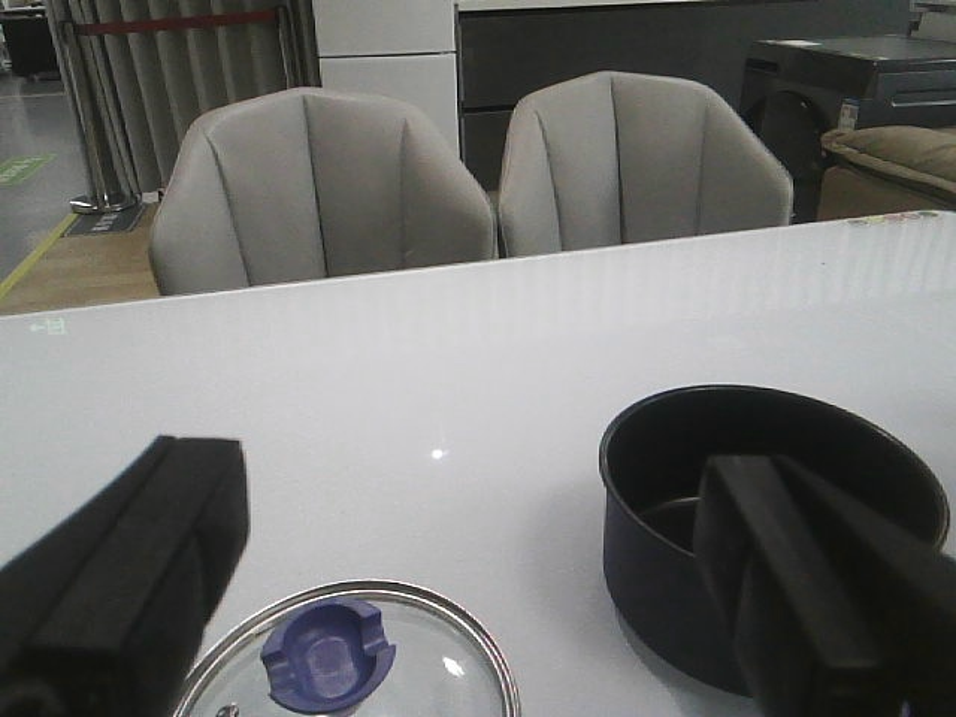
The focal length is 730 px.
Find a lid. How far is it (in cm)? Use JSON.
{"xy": [369, 649], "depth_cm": 34.4}
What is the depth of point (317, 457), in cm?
56.4
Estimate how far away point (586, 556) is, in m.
0.461
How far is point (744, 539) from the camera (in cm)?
9.5
